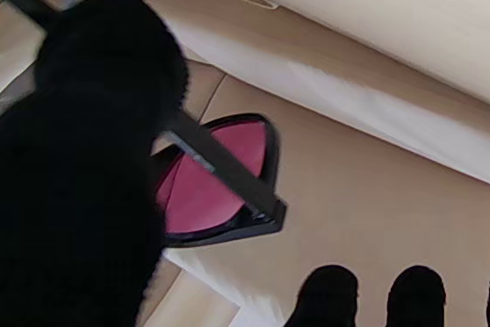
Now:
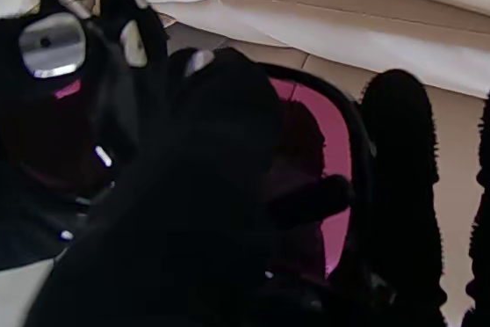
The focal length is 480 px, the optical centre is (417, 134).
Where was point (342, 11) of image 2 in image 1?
[265, 38]
